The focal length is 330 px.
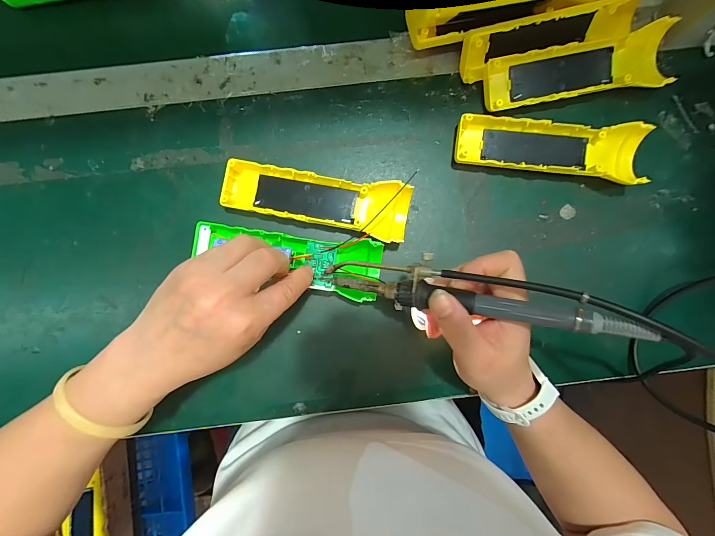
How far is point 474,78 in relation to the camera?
0.30 meters

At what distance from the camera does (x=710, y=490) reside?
1.744 feet

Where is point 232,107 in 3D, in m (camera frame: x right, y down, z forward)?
(-0.117, -0.151, 0.308)

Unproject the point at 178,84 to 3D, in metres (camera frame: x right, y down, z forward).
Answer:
(-0.166, -0.171, 0.307)

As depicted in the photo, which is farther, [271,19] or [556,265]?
[271,19]

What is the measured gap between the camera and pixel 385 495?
0.700ft

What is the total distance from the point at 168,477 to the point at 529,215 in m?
0.58

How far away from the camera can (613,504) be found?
0.27m

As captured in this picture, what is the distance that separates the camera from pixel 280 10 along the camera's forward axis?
512 millimetres

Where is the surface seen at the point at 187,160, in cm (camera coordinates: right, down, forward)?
(-15.7, -10.0, 30.5)

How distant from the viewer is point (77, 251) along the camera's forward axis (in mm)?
302

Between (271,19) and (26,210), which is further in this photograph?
(271,19)

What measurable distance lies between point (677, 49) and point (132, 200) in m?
0.53

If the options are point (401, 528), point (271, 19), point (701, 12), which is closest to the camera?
point (401, 528)

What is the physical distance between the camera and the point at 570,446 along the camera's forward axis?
0.881ft

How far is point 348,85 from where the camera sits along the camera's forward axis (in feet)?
1.02

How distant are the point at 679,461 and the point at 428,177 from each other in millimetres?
687

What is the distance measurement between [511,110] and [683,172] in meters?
0.18

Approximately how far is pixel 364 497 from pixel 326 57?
1.175 ft

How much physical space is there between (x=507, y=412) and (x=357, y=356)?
0.427ft

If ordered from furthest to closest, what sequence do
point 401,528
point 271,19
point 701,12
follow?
point 271,19 → point 701,12 → point 401,528

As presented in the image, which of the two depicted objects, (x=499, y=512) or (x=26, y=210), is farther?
(x=26, y=210)

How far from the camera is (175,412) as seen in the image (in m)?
0.30
